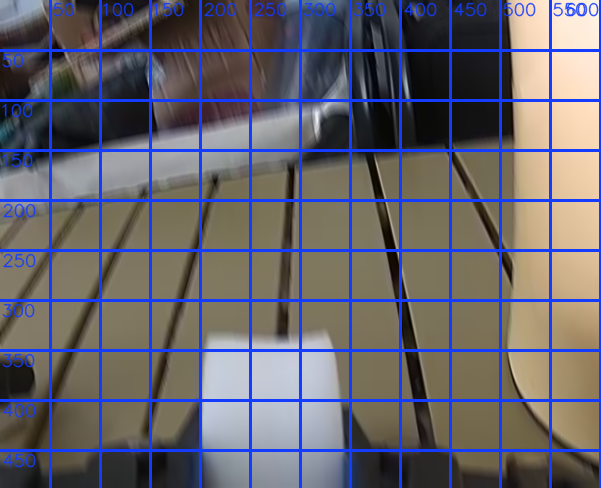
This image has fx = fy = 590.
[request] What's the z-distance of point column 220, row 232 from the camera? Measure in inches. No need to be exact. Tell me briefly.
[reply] Close to 15 inches.
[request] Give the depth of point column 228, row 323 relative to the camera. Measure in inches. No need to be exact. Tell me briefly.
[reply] 12 inches, roughly.
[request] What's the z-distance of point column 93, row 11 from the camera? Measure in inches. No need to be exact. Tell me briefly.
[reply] I'd estimate 30 inches.
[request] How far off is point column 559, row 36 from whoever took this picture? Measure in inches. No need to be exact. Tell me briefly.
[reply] I'd say 6 inches.
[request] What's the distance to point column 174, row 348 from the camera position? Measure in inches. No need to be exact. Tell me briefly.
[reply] I'd say 11 inches.
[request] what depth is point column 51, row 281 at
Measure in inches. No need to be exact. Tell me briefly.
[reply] About 15 inches.
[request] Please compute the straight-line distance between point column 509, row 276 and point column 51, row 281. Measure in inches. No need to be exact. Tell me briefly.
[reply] 11 inches or so.
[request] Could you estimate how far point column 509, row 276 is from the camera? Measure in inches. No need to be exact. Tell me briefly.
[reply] 12 inches.
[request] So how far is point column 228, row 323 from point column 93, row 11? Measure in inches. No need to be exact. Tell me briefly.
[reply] roughly 25 inches
